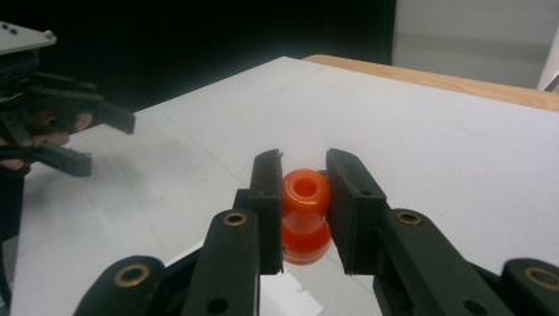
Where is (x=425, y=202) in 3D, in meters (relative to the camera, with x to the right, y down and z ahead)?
(0.118, 0.036, 0.231)

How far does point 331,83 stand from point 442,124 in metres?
0.194

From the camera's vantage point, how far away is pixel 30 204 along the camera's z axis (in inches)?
12.42

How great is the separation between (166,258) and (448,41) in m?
1.653

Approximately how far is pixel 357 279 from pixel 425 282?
15.0cm

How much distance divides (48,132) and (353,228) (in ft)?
1.139

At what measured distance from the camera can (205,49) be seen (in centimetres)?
69.0

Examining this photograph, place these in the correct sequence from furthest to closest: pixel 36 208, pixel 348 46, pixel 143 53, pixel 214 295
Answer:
pixel 348 46, pixel 143 53, pixel 36 208, pixel 214 295

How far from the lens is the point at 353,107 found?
388 mm

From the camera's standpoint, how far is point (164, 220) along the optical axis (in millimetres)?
263

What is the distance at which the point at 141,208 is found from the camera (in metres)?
0.281

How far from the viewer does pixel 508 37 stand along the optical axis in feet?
4.123

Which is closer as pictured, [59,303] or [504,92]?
[59,303]

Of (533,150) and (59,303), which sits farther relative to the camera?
(533,150)

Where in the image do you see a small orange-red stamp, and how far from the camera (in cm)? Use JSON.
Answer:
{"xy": [305, 211], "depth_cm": 9.0}

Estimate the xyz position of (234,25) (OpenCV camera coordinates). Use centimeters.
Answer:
(-11.6, -34.1, 73.7)

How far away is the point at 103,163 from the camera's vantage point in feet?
1.197

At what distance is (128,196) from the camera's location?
0.301 meters
